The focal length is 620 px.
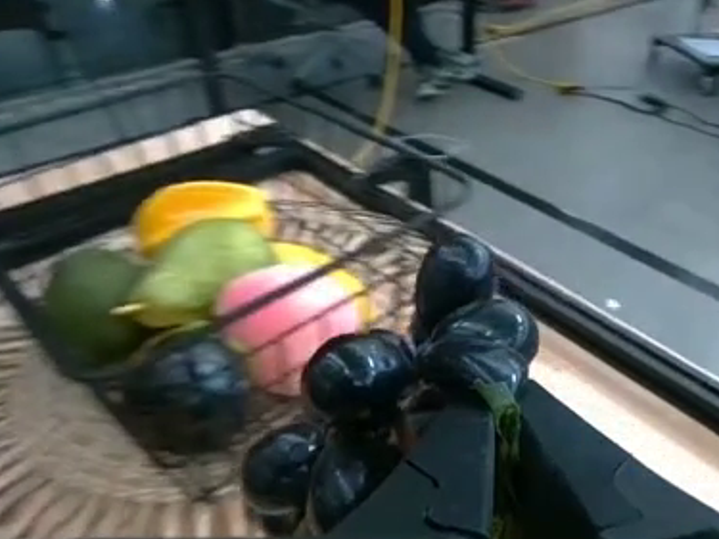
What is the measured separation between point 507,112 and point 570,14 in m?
1.729

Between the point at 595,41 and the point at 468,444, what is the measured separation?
165.67 inches

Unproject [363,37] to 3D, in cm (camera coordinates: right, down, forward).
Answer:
(3.7, -131.9, 363.1)

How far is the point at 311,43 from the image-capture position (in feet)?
11.759

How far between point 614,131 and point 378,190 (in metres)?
2.508

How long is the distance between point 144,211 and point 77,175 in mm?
220

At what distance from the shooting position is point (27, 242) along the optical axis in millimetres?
549

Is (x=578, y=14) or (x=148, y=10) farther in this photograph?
(x=578, y=14)

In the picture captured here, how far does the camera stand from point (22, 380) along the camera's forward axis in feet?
1.411

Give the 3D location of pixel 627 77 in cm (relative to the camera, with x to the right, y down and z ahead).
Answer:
(145.2, -104.0, 324.1)

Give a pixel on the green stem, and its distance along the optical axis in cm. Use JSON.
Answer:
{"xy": [495, 405], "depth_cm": 9.0}

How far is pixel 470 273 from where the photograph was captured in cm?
12.7

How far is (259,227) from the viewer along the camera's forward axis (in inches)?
18.57

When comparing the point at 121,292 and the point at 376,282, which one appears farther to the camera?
the point at 376,282

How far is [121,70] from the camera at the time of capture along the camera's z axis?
349.6 cm

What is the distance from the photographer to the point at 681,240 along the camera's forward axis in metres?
2.018

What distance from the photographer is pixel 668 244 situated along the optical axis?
200.3cm

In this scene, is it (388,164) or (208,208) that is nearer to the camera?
(208,208)
